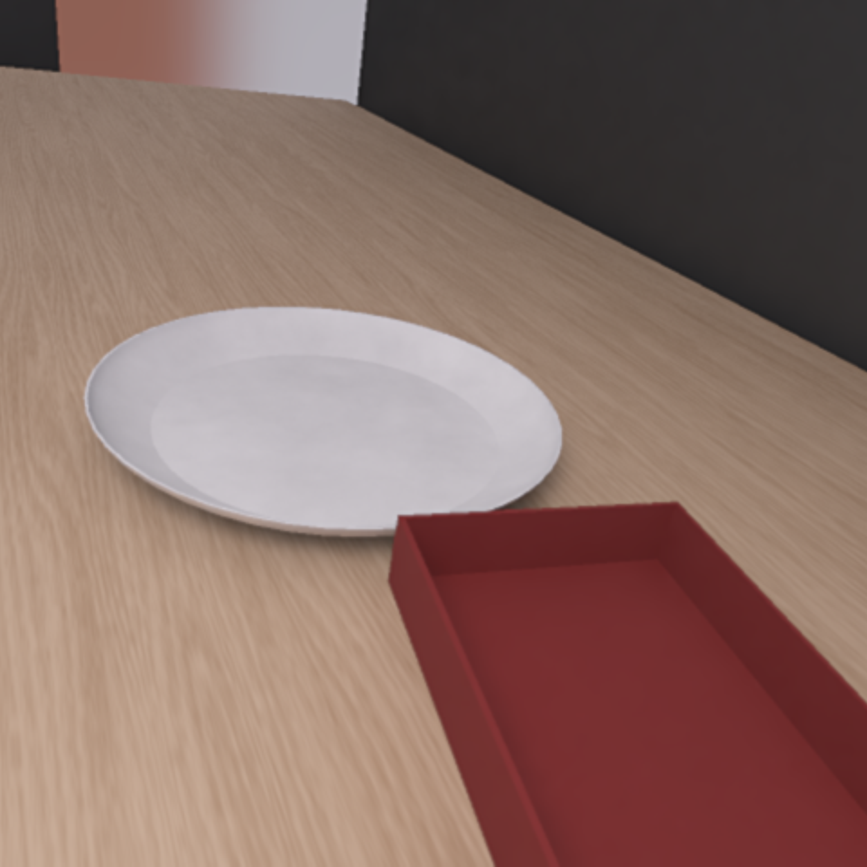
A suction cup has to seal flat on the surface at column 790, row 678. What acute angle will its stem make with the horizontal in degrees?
0
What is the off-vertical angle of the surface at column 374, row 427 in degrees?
90
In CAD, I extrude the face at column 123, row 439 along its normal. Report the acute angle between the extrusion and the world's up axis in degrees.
32
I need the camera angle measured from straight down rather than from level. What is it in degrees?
62
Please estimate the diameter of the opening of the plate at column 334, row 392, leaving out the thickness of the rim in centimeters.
26
